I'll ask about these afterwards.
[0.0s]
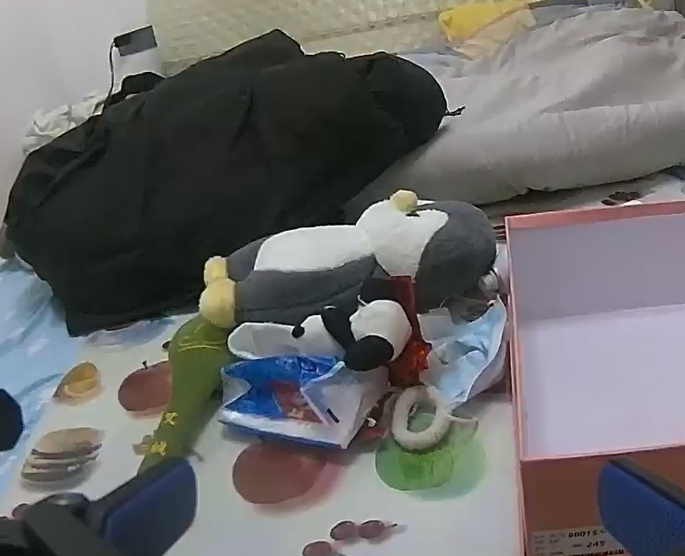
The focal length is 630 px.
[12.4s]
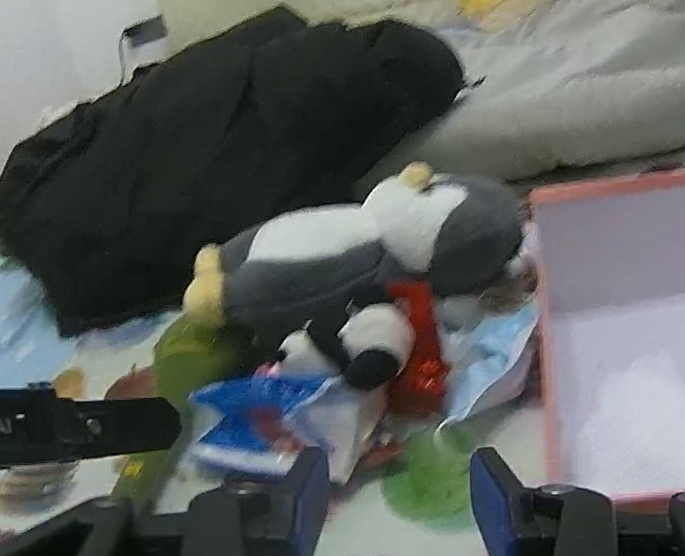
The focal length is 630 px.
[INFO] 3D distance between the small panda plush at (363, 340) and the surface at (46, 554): 378 millimetres
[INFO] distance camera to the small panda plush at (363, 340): 448 millimetres
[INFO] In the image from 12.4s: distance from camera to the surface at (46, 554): 75 millimetres
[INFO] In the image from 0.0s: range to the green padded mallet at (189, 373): 610 millimetres
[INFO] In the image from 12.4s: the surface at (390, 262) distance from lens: 564 millimetres
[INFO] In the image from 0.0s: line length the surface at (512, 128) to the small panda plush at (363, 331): 444 millimetres
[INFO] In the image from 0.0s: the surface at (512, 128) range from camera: 831 millimetres
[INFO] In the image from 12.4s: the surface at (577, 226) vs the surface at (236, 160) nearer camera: The surface at (577, 226)
